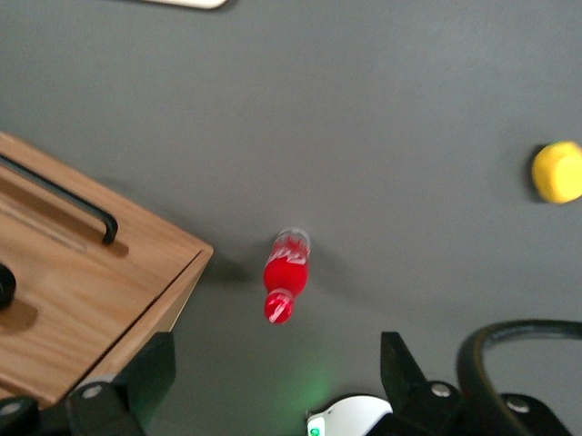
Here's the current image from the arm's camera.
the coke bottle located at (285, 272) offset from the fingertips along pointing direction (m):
0.236
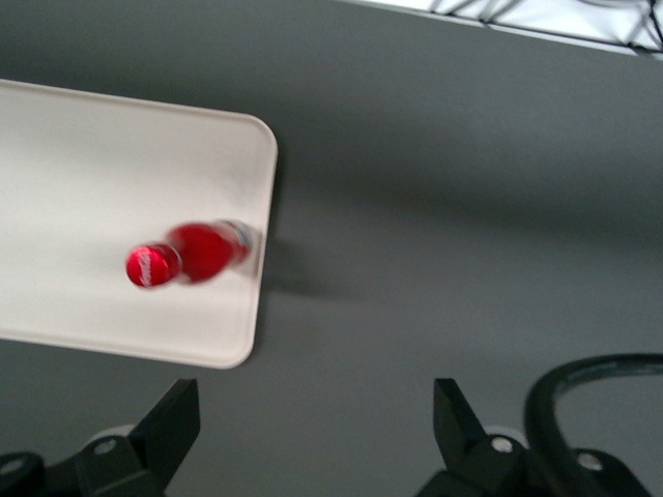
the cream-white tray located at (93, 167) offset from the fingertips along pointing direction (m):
0.284
